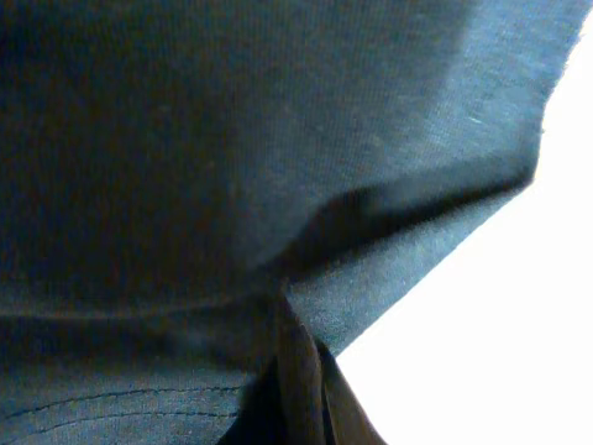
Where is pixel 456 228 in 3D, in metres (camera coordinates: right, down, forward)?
(0.037, 0.001, 0.093)

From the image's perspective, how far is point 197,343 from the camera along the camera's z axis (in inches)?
4.20

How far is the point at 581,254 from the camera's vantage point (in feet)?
0.308

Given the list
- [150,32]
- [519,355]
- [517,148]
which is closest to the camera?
[150,32]

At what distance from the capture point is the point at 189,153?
79 mm

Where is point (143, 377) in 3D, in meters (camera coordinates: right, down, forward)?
(-0.042, 0.043, 0.111)

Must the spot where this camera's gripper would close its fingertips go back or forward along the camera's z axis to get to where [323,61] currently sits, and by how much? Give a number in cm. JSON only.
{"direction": "back", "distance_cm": 2.2}

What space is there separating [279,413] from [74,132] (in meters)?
0.060

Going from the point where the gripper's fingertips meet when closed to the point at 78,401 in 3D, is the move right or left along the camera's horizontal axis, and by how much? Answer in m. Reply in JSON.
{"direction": "left", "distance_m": 0.062}

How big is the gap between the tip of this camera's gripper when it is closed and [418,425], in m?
0.049

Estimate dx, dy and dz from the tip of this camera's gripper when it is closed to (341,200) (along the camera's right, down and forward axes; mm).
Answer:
(9, -39, -1)

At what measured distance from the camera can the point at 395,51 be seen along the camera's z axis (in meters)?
0.073

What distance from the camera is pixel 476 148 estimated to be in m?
0.086

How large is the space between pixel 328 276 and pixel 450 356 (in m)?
0.040

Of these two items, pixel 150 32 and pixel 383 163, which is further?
pixel 383 163

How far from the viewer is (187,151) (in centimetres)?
7.9

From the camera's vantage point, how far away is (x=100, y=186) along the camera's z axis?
80 millimetres

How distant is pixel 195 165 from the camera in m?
0.081

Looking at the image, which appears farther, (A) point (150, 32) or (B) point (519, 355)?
(B) point (519, 355)

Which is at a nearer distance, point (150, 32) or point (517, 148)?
point (150, 32)

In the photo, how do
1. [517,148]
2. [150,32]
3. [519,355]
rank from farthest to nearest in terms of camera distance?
[519,355] > [517,148] > [150,32]

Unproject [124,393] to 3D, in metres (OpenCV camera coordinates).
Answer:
(-0.048, 0.048, 0.113)

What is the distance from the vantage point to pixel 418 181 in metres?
0.092

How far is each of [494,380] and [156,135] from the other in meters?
0.108
